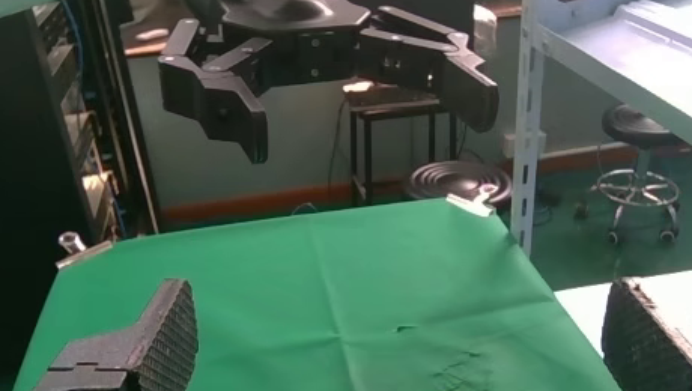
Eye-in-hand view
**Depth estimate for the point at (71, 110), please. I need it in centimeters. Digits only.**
165.2

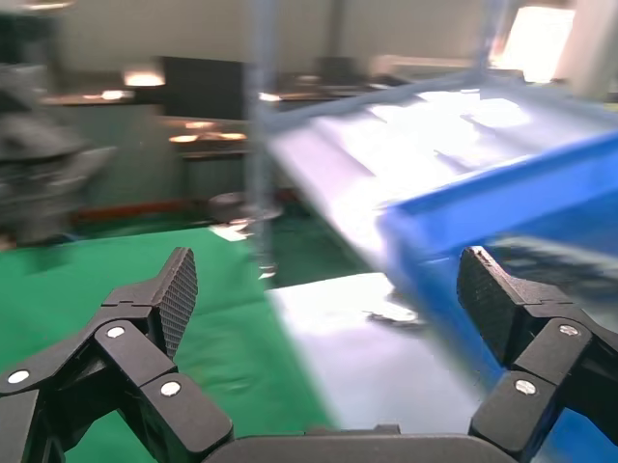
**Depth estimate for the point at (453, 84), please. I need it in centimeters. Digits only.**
106.5

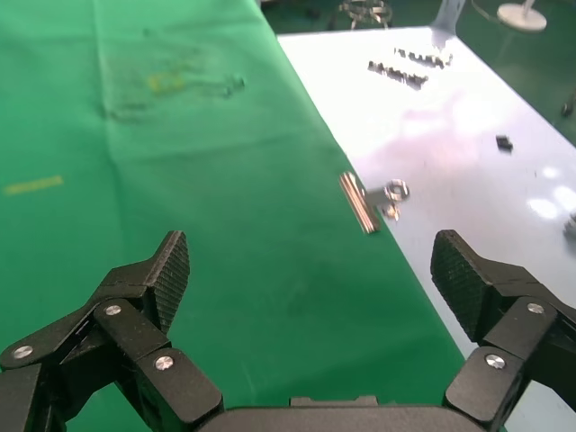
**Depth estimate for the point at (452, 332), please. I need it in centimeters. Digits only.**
32.5

